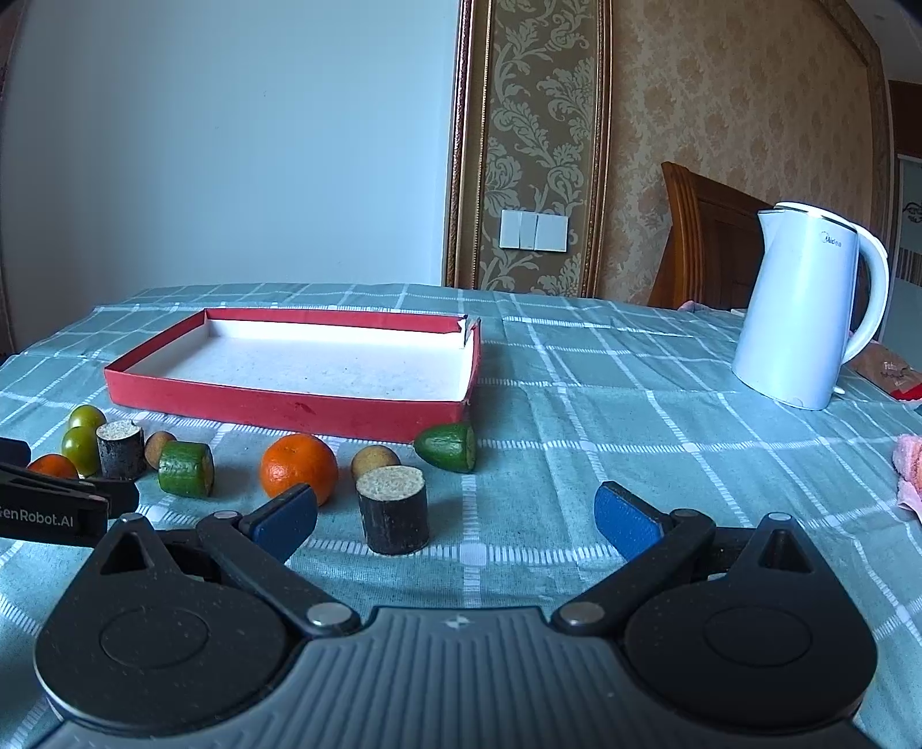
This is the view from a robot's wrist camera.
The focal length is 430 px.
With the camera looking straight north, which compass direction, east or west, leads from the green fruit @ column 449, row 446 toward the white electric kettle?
East.
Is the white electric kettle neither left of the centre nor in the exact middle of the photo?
Yes.
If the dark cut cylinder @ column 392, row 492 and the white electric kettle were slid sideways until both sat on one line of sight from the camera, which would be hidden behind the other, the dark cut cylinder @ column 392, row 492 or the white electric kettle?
The white electric kettle.
